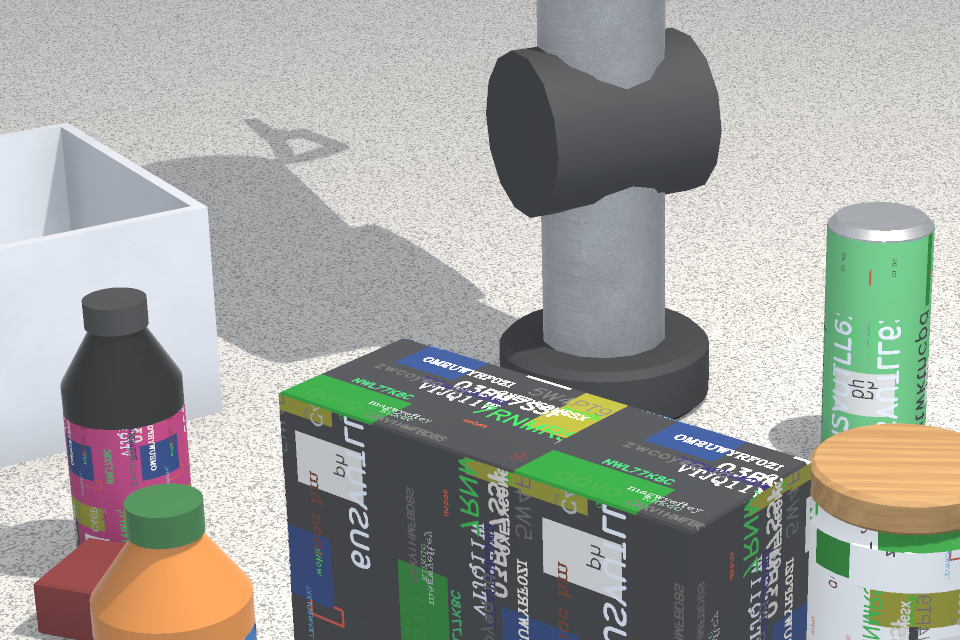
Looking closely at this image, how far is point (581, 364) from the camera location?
1232 millimetres

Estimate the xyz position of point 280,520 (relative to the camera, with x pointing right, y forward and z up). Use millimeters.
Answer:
(-100, 1144, -100)

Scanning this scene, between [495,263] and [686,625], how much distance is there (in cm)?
84.0

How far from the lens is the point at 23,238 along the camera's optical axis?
139.1cm

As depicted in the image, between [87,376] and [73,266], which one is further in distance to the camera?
[73,266]

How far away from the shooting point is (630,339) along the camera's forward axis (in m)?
1.239

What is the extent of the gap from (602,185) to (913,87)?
28.58 inches

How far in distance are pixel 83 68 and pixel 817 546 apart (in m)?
1.213

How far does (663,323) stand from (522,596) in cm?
57.0

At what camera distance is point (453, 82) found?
6.245 feet

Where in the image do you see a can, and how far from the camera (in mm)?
(876, 316), 1135 mm

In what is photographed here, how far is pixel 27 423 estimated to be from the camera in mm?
1213

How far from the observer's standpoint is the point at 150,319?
1.233 meters

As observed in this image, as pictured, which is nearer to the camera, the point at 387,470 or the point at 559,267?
the point at 387,470

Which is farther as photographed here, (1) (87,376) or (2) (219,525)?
(2) (219,525)

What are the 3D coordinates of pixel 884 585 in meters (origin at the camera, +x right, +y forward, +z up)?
(0.157, 0.889, -0.103)

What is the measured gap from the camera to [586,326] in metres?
1.236

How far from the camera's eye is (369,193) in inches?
64.26
